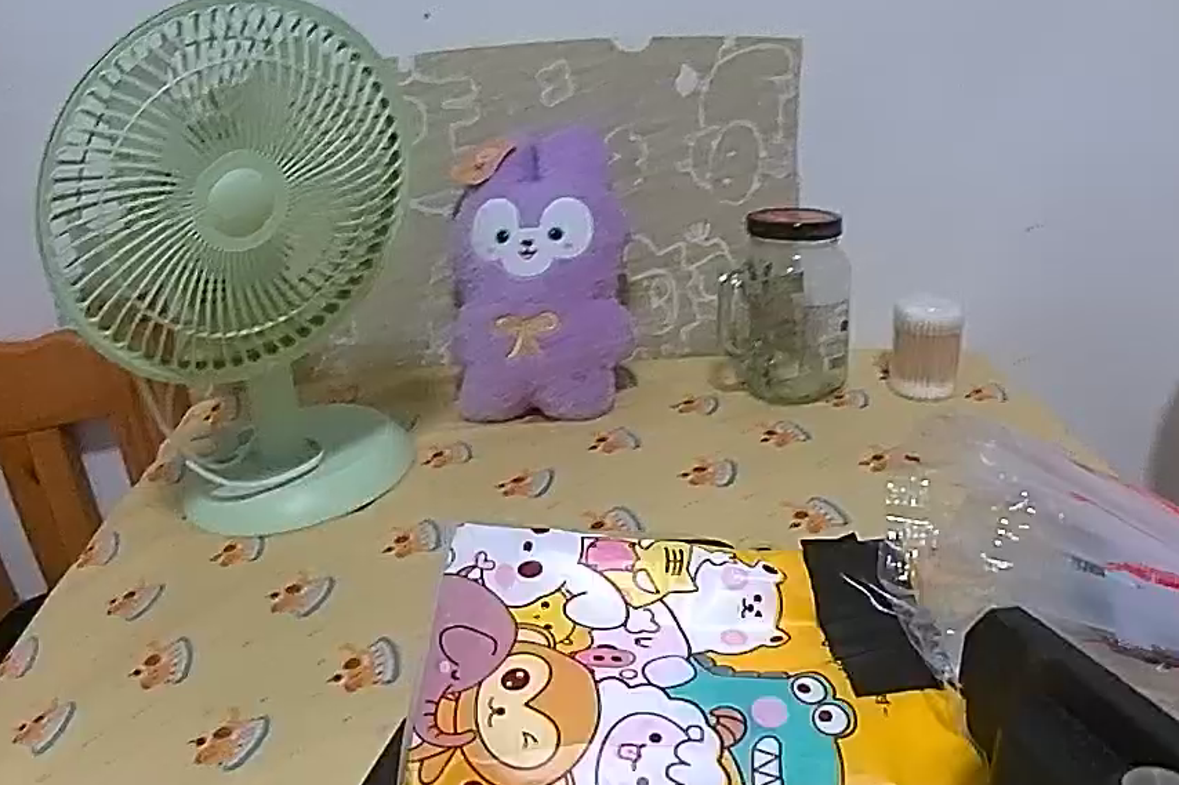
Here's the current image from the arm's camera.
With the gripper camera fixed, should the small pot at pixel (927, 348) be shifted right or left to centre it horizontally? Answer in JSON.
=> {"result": "left"}
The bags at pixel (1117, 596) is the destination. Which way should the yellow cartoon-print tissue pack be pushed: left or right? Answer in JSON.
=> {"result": "right"}
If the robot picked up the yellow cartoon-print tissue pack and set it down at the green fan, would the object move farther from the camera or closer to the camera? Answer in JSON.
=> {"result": "farther"}
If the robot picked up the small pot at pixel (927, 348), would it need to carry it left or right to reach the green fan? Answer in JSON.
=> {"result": "left"}
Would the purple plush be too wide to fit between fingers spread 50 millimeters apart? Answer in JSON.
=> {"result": true}
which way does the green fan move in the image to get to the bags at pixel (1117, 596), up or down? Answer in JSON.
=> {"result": "down"}
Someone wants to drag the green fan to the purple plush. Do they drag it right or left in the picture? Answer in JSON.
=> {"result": "right"}
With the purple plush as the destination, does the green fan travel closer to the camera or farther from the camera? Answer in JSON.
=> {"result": "farther"}
